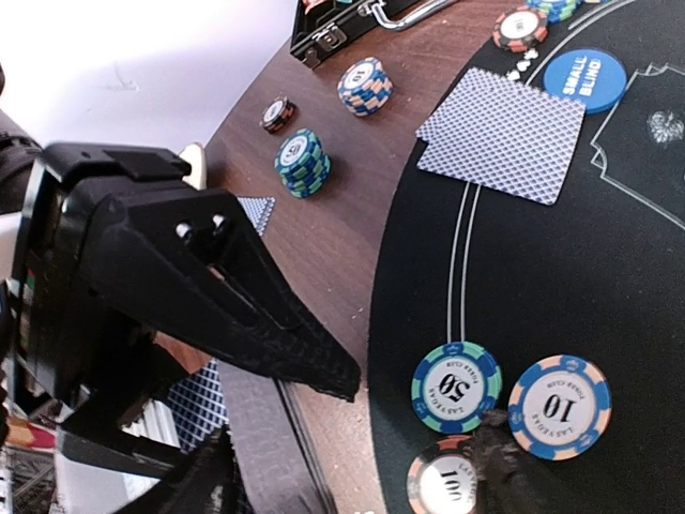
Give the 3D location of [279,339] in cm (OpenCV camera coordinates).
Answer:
(-1.7, 2.1, 8.8)

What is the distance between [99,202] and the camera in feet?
0.212

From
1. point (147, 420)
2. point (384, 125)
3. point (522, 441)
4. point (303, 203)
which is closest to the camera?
point (522, 441)

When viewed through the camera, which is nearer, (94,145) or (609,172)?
(94,145)

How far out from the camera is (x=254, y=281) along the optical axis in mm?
111

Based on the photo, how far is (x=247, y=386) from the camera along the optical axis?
3.16 inches

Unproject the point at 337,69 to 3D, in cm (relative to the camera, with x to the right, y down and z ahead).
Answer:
(-1.0, -17.8, 32.1)

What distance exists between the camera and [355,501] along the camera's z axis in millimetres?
155

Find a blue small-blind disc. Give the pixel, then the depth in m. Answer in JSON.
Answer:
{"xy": [584, 78], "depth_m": 0.153}

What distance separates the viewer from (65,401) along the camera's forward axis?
0.088m

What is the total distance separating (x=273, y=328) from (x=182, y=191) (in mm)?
47

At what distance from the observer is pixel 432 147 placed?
207mm

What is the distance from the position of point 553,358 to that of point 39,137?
0.621 metres

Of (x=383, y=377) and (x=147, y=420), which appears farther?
(x=147, y=420)

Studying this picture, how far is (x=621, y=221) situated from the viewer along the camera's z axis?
4.96 inches

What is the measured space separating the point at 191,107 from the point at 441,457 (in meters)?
0.531

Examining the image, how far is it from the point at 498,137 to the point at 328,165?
0.129m

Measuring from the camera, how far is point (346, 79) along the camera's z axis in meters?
0.264
